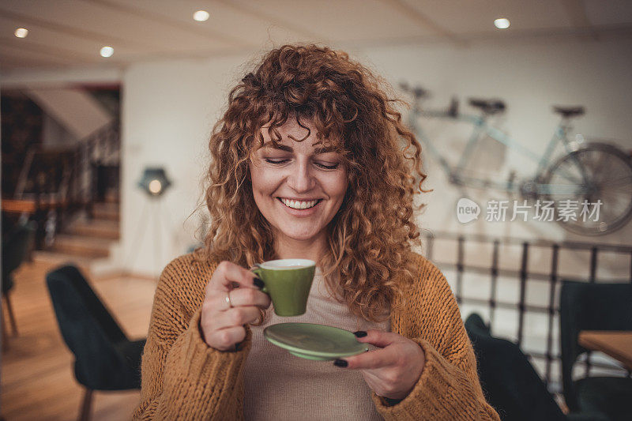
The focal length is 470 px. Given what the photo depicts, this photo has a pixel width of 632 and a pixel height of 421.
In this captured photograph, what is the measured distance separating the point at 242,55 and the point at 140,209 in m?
2.40

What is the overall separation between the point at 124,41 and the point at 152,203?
204 cm

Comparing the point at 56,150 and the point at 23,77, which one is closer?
the point at 23,77

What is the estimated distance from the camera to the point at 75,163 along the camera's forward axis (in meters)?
7.33

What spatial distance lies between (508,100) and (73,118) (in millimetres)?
7042

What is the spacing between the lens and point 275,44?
3.35 feet

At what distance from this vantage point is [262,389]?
36.5 inches

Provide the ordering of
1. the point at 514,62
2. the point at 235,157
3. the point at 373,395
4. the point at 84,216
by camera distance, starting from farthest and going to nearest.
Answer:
the point at 84,216 → the point at 514,62 → the point at 235,157 → the point at 373,395

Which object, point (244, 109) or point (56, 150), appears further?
point (56, 150)

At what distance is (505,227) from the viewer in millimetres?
3932

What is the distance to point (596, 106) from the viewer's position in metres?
2.95

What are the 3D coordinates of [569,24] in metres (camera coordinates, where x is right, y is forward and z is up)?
(1.62, 3.00, 1.19)

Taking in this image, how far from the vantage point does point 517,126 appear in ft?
12.8

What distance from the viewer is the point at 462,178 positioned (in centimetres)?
414

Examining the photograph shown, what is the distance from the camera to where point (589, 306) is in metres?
1.89

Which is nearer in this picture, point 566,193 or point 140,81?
point 566,193

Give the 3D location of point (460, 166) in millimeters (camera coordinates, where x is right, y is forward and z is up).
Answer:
(1289, 4172, 393)

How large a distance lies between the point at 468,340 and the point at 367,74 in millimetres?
595

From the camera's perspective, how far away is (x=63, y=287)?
1.85 m

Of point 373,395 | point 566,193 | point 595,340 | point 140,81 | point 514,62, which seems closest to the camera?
point 373,395

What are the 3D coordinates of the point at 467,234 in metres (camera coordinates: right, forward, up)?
(1.31, 4.07, -0.21)

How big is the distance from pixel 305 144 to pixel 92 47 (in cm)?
485

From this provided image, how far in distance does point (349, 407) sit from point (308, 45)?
0.74 metres
